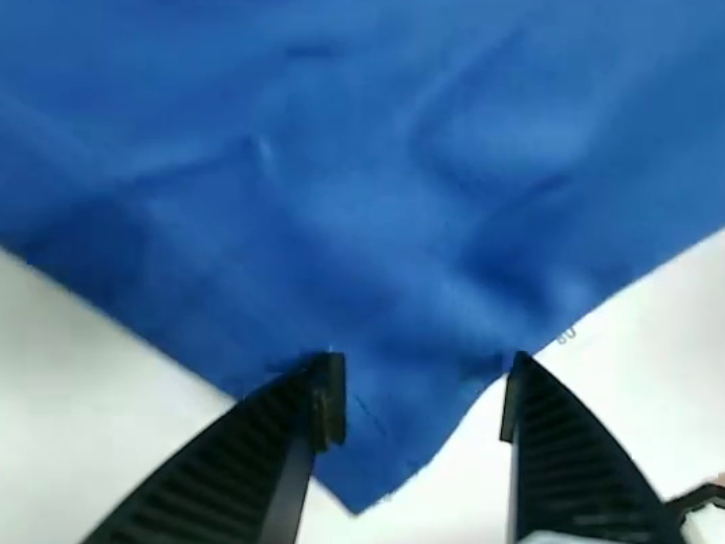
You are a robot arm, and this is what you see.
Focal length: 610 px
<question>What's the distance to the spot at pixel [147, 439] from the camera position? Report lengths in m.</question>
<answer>0.157 metres</answer>
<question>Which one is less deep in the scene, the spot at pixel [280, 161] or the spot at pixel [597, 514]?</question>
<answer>the spot at pixel [597, 514]</answer>
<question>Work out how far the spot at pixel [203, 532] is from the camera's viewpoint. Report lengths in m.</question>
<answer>0.083 metres</answer>
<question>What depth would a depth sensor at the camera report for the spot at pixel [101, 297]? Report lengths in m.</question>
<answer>0.126 metres</answer>
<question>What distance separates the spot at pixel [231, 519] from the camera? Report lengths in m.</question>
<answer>0.086 metres</answer>
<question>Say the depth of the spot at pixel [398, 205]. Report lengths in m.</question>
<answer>0.126 metres</answer>
